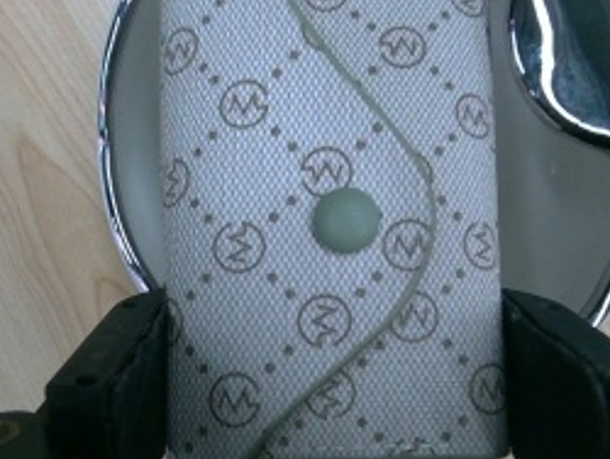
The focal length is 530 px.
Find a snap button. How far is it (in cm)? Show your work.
Position in the image: (347, 223)
Edges: (313, 220), (379, 220)
Size in pixels = 379 − 313 = 66 px
Actual size ≈ 1.0 cm
Distance = focal length × actual size / size in pixels = 530 × 1.0 / 66 = 8.0 cm
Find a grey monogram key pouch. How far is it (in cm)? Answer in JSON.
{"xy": [328, 181], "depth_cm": 8.5}
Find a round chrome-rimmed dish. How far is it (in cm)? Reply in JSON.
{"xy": [118, 228], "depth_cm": 12.7}
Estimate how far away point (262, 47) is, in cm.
8.7
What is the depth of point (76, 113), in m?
0.190
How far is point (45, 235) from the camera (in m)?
0.189
